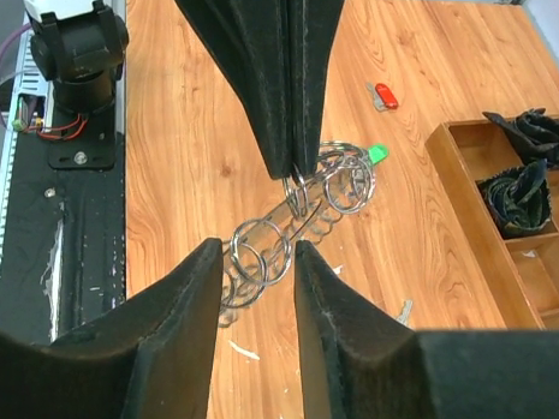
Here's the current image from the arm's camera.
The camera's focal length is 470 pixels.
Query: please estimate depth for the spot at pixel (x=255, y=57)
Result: 12.1 centimeters
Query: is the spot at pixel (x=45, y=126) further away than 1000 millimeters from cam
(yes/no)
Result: no
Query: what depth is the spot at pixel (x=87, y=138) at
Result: 53.5 centimeters
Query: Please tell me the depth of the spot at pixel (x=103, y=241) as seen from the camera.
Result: 48.9 centimeters
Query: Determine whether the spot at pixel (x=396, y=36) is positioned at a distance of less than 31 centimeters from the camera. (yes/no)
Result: no
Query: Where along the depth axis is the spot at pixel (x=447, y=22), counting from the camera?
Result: 78.7 centimeters
